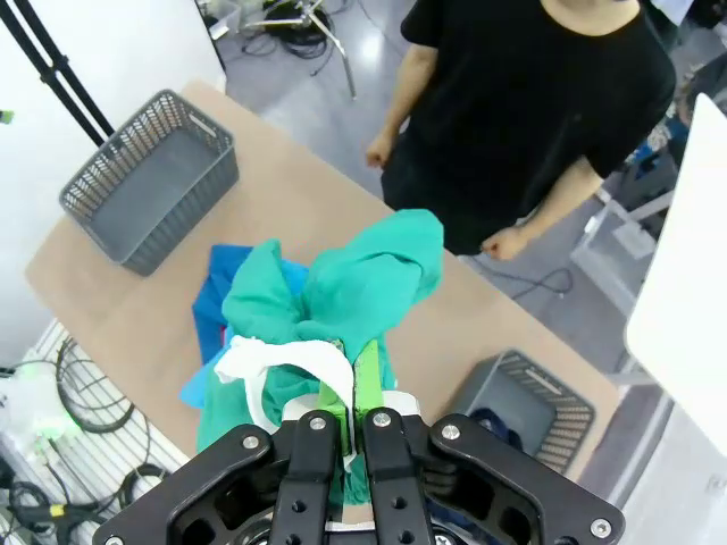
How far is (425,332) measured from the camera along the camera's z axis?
0.74 meters

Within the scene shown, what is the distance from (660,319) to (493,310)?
472 mm

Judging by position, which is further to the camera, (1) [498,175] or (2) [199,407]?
(1) [498,175]

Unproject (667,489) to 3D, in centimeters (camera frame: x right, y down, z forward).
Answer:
(134.3, 91.8, 131.3)

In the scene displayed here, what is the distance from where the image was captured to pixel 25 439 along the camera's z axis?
0.65m

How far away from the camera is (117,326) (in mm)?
685

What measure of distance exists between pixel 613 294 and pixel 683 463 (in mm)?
897

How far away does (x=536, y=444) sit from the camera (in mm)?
713

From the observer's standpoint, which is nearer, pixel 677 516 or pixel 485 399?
pixel 485 399

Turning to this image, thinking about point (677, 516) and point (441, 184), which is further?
point (677, 516)

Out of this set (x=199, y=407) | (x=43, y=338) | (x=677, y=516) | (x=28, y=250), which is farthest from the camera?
(x=677, y=516)

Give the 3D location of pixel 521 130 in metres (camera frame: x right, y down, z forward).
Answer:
(0.256, -0.249, 0.611)

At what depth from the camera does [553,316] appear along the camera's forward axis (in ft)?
5.72

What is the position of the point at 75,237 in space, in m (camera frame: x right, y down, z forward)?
(-0.603, -0.095, 0.714)

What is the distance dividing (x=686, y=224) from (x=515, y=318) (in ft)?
2.17

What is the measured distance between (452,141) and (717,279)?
0.89 m

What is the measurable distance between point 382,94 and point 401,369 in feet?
5.20

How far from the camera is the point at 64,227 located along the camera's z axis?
71.5 cm

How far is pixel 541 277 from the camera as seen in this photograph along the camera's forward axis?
177.8 cm

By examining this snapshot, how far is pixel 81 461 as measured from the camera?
0.73 meters

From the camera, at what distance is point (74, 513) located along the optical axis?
2.156 feet

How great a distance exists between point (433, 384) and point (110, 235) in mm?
686

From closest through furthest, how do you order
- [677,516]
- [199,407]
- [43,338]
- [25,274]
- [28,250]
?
[199,407]
[25,274]
[43,338]
[28,250]
[677,516]
